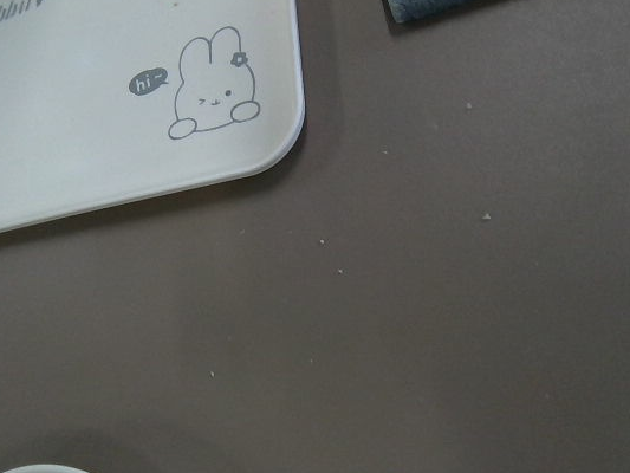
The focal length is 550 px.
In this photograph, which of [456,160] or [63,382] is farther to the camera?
[63,382]

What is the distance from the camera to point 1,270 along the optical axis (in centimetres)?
35.3

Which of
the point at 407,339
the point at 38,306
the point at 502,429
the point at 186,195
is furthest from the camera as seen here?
the point at 38,306

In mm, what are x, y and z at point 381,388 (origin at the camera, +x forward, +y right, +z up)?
(250, 30, -70)

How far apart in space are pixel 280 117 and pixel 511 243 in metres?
0.14

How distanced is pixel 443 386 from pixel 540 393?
0.130 feet

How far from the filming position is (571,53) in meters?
0.25

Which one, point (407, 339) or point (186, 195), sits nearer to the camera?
point (407, 339)

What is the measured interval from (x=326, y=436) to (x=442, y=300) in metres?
0.08

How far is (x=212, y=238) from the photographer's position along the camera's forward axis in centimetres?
30.0

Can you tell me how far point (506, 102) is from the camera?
0.26m

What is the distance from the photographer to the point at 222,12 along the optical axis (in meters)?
0.33

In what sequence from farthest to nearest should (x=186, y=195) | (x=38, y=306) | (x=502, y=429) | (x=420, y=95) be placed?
1. (x=38, y=306)
2. (x=186, y=195)
3. (x=420, y=95)
4. (x=502, y=429)

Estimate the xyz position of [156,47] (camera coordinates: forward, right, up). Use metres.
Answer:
(0.342, -0.099, 0.117)

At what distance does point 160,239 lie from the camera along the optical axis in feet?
1.03

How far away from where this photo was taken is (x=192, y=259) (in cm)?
30.2

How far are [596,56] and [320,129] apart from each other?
132 mm

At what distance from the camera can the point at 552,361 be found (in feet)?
0.74

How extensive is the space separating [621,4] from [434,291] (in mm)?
154

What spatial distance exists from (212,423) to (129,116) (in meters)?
0.19

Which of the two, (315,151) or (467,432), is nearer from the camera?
(467,432)

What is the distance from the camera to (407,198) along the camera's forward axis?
0.27 metres

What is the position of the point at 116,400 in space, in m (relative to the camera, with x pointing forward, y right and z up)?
(0.301, -0.110, -0.091)
